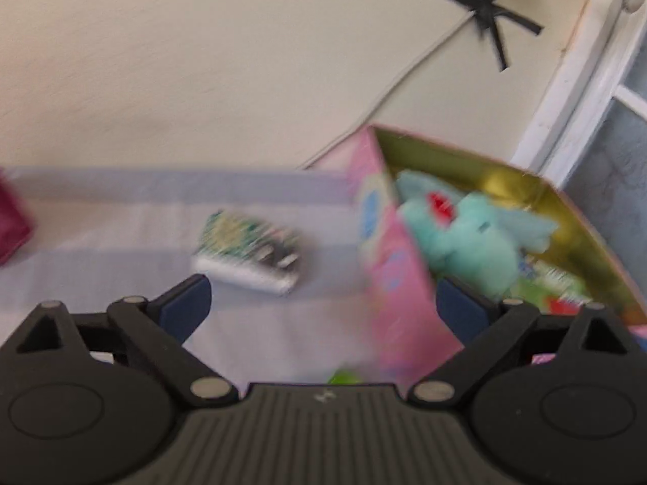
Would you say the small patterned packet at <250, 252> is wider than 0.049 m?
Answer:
yes
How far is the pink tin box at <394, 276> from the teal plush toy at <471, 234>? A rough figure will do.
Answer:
Somewhere around 7 cm.
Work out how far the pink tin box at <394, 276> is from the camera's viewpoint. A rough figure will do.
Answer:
About 28 cm.
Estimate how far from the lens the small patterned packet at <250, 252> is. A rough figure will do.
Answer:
27 cm from the camera.
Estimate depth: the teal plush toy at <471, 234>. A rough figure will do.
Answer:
It's about 28 cm away.
